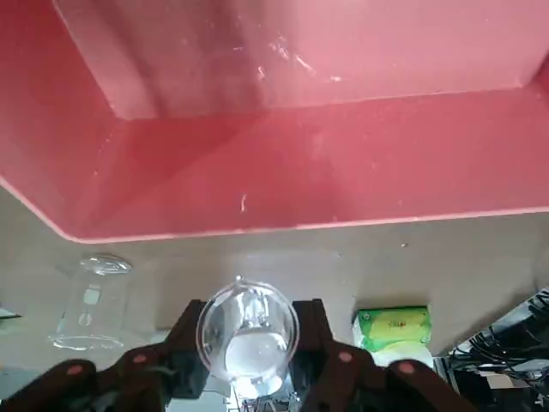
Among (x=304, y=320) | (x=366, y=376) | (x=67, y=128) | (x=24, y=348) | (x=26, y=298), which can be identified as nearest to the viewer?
(x=366, y=376)

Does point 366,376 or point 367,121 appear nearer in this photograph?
point 366,376

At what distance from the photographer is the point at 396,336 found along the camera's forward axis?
594 mm

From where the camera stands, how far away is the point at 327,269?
1.553ft

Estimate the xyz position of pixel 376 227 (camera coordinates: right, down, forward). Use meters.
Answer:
(0.116, 0.021, 0.388)

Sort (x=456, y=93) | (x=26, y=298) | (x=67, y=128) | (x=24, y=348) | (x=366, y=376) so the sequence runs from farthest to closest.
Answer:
(x=24, y=348), (x=26, y=298), (x=456, y=93), (x=67, y=128), (x=366, y=376)

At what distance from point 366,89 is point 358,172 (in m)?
0.068

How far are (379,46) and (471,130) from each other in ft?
0.271

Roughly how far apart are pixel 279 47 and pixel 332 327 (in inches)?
24.99

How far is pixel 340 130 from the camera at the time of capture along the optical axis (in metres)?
0.227

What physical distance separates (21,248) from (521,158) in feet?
1.648

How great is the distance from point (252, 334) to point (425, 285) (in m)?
0.494

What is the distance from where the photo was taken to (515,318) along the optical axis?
2.314 feet

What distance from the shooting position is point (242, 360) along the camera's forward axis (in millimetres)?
119

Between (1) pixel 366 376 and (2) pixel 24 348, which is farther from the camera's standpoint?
(2) pixel 24 348

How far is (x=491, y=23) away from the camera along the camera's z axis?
0.650 feet

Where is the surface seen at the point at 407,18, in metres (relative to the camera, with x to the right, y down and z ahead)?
(0.077, -0.112, 0.193)

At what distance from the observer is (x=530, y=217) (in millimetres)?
383

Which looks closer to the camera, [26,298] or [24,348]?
[26,298]

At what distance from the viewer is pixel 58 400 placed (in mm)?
83

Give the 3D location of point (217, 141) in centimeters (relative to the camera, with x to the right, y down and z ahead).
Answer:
(-4.1, -4.7, 23.0)

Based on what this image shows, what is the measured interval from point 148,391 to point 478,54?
256mm

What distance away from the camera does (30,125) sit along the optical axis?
163 millimetres
